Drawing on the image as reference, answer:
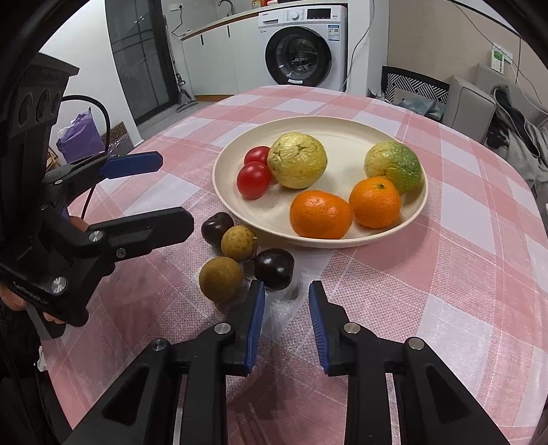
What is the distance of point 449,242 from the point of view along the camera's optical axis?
138 millimetres

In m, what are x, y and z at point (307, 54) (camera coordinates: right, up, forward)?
(0.212, 1.195, 1.155)

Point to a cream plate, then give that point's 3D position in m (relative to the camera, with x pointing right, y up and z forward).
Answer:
[346, 134], at (0.088, 0.111, 0.240)

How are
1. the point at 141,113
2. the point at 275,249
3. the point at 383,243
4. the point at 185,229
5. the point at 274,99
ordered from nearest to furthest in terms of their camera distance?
the point at 185,229 → the point at 275,249 → the point at 383,243 → the point at 274,99 → the point at 141,113

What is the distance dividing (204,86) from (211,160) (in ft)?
7.43

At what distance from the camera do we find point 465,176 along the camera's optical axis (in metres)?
0.20

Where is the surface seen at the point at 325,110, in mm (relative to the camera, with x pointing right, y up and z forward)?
(87, 200, 336)

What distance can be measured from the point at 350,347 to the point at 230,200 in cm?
14.3

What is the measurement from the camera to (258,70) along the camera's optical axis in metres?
1.39

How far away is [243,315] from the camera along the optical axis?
0.278ft

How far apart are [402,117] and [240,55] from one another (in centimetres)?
167.7

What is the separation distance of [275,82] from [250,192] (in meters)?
1.61

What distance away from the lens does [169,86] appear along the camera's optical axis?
5.971 ft

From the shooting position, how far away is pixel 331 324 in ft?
0.26

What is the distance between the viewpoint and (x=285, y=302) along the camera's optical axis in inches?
5.04

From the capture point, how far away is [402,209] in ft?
0.52

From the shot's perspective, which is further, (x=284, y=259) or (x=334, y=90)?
(x=334, y=90)

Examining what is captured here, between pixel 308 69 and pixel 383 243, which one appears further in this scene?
pixel 308 69
